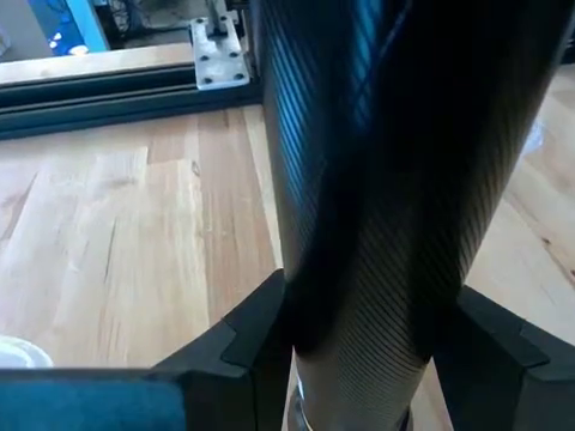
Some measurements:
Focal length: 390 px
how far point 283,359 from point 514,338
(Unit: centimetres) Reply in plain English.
The distance is about 4.1 centimeters.
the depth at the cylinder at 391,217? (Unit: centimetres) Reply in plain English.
The cylinder at 391,217 sits about 5.9 centimeters away.
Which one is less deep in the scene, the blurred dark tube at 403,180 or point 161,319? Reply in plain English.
I'd say the blurred dark tube at 403,180.
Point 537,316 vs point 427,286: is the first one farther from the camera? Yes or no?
yes
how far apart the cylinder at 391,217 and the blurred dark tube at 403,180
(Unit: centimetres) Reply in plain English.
About 0.7 centimeters apart.
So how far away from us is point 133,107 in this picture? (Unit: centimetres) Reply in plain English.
The camera is 36.5 centimeters from point 133,107.
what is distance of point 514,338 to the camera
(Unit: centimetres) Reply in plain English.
Point 514,338 sits about 6.3 centimeters away.
